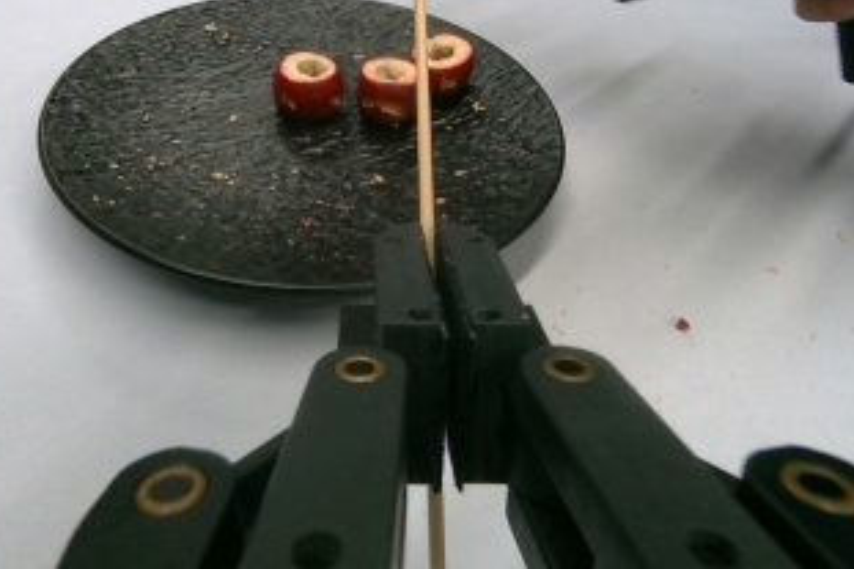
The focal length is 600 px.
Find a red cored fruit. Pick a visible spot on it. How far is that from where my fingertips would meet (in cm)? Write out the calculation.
Where the fingertips would meet: at (419, 279), depth ≈ 11.4 cm
Red cored fruit: at (308, 78), depth ≈ 25.1 cm
Ahead = object depth − fingertip depth = 25.1 − 11.4 = 13.7 cm
Right of the fingertips ≈ -3.5 cm
Down from the fingertips ≈ -7.5 cm
Straight-line distance = √(ahead² + right² + down²) = √(13.7² + (-3.5)² + (-7.5)²) = 16.0 cm
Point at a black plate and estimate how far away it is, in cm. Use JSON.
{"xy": [248, 199], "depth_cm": 22.1}
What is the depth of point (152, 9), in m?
0.341
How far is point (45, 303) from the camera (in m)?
0.194
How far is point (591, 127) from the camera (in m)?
0.296
